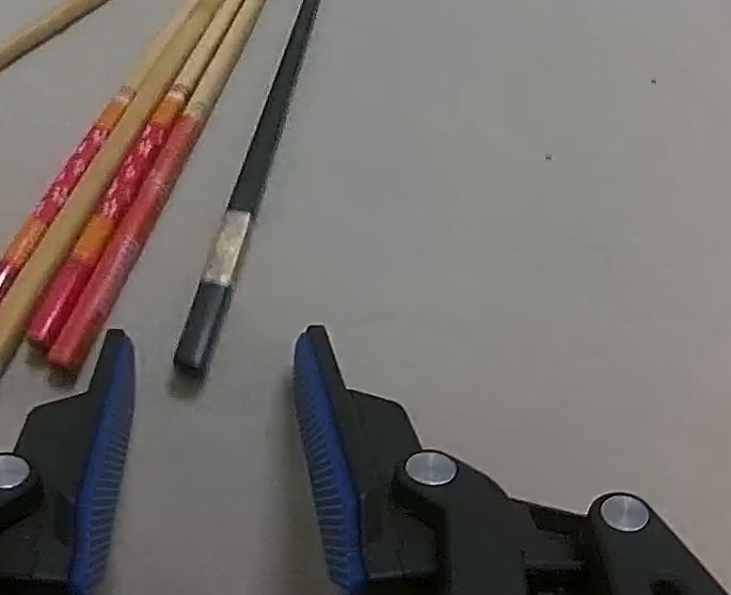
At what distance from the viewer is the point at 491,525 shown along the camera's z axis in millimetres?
78

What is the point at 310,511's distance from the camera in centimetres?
11.7

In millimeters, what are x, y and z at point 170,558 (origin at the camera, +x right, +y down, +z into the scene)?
(-32, 47, 107)

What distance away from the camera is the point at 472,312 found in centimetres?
14.8

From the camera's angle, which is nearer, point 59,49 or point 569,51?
point 59,49

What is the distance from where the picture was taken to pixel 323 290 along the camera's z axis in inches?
5.76

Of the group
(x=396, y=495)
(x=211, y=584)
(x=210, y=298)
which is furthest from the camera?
(x=210, y=298)

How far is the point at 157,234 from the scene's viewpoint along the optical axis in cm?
14.9

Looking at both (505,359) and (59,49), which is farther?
(59,49)

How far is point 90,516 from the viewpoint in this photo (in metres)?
0.075

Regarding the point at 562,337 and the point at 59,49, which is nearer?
the point at 562,337

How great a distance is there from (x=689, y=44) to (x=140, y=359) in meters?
0.250

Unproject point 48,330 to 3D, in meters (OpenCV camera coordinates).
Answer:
(-0.063, 0.008, 0.122)

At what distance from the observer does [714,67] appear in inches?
9.30

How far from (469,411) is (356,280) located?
0.039m

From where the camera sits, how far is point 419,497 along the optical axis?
0.271ft

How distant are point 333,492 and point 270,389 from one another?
4.5 cm

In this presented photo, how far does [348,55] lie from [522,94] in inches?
2.30

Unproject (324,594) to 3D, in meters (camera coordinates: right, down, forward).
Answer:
(-0.005, 0.053, 0.108)

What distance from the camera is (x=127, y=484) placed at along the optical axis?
0.372 ft

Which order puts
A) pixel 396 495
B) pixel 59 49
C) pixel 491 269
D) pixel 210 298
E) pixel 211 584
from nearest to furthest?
pixel 396 495, pixel 211 584, pixel 210 298, pixel 491 269, pixel 59 49

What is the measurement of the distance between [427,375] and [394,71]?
107 millimetres

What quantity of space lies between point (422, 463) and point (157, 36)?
0.163m
